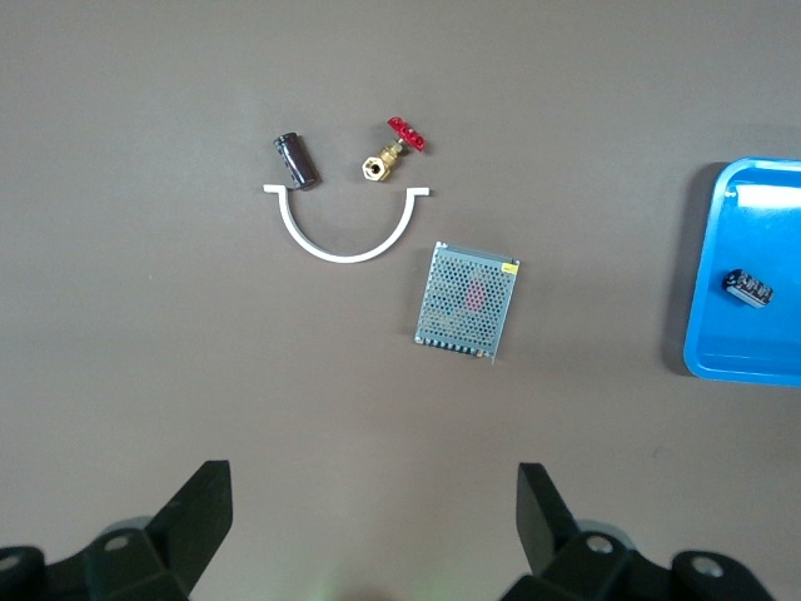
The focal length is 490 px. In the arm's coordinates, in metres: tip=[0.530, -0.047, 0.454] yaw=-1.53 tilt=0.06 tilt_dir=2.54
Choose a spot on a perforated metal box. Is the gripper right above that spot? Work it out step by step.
Perforated metal box: at (471, 282)
Spot straight below the gripper: (410, 304)
Gap right in the picture ~ 0.073 m
Gap up in the picture ~ 0.031 m
Picture right, in the arm's axes = (cos(yaw), sin(yaw)) = (cos(-1.53), sin(-1.53)) = (0.041, -0.999)
Picture up, in the arm's axes = (-sin(yaw), cos(yaw)) = (0.999, 0.041)
Move = gap right * picture right + gap up * picture up = 0.073 * (0.041, -0.999) + 0.031 * (0.999, 0.041) = (0.034, -0.072) m
New position = tip + move = (0.530, -0.047) + (0.034, -0.072) = (0.564, -0.119) m
Length of the move = sqrt(0.034**2 + (-0.072)**2) = 0.080 m
Lined up (within 0.02 m)? 0.080 >= 0.02, so no
